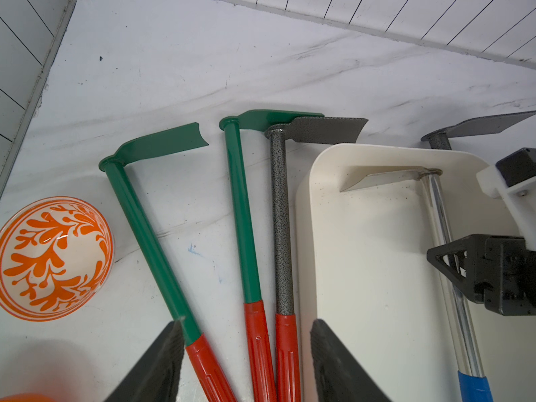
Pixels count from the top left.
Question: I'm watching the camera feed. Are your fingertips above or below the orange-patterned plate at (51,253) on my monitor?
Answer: Below

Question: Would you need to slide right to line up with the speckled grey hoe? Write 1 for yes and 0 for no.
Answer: 1

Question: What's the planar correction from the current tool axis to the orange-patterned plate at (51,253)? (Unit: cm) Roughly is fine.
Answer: Left: 21 centimetres, down: 8 centimetres

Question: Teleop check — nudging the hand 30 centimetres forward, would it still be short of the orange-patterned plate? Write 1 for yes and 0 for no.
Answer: 0

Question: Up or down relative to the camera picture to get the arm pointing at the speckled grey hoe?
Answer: Up

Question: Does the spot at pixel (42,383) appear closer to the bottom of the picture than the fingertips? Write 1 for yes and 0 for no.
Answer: 1

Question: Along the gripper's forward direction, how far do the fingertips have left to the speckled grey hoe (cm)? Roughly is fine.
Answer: ~26 centimetres

